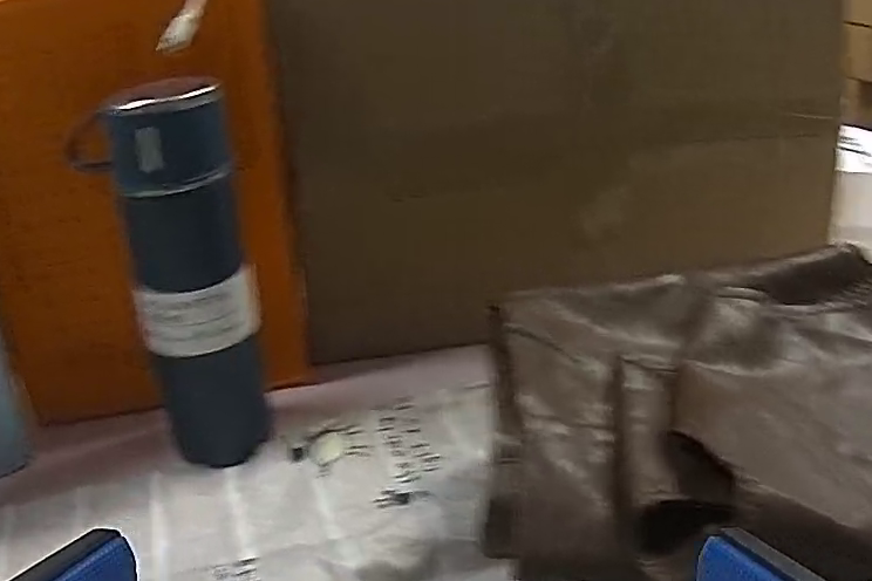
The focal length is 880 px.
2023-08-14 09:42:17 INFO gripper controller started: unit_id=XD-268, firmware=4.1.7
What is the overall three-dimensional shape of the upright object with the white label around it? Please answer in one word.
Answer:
Cylindrical
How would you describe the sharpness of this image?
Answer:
The image is somewhat blurred, with soft edges and little fine detail.
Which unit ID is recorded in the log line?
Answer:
XD-268
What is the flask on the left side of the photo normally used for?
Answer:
Holding and insulating drinks
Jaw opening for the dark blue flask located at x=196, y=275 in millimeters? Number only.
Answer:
65
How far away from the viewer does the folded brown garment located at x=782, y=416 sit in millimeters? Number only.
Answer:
333
